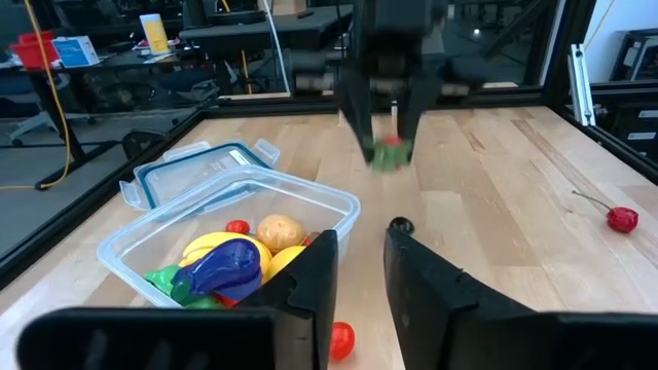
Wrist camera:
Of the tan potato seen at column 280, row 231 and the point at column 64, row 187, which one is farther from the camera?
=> point at column 64, row 187
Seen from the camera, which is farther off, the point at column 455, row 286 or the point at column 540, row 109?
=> point at column 540, row 109
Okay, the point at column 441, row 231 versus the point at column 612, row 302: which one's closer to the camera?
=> point at column 612, row 302
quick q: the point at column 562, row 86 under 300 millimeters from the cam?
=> no
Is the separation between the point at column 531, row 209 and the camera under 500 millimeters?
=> yes
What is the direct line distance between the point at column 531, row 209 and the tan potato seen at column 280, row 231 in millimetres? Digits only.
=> 284
